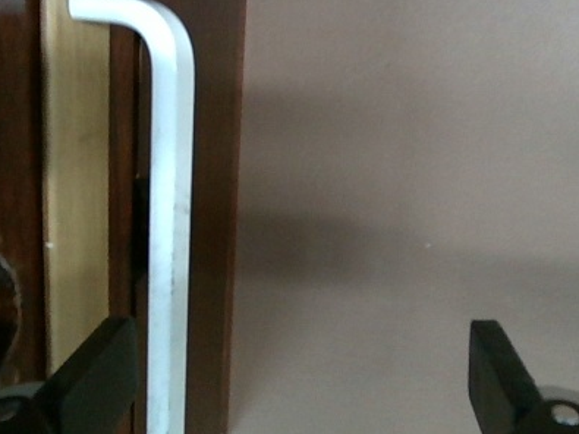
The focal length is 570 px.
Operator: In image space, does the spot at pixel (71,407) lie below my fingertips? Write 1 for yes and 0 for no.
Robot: 1.
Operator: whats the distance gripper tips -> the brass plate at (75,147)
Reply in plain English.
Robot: 88 mm from the fingertips.
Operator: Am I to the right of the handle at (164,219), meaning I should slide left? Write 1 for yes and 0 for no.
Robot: 1
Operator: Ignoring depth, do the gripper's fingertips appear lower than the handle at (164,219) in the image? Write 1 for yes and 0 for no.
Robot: 1.
